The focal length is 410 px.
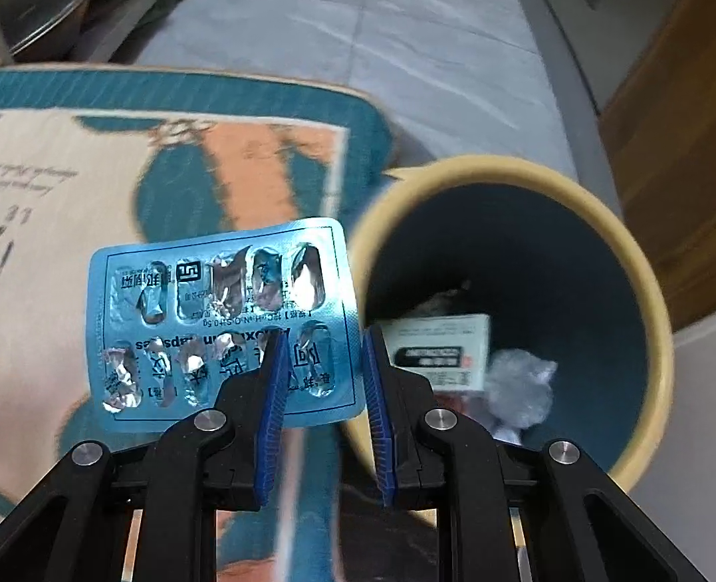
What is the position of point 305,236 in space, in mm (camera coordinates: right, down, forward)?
(-17, -18, 134)

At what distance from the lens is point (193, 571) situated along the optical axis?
0.149 feet

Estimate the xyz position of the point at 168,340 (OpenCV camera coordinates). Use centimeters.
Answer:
(-6.1, 1.7, 12.2)

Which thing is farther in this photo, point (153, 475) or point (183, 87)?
point (183, 87)

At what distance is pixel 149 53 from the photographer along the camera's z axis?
0.609 metres

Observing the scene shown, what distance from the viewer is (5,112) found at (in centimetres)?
25.6

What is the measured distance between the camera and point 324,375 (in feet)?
0.406

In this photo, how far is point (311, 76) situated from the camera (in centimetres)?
63.7

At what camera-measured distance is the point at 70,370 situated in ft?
0.670

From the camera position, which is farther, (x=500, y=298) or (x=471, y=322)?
(x=500, y=298)

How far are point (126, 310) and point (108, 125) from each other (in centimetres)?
23.9

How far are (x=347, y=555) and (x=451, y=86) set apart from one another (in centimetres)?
76.1

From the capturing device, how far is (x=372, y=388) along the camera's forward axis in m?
0.098

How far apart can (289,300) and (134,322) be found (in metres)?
0.054

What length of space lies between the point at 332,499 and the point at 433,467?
0.565ft

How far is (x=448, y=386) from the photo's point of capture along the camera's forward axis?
0.333 m

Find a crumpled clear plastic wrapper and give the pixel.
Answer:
(519, 389)

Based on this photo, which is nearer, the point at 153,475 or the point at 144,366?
the point at 153,475
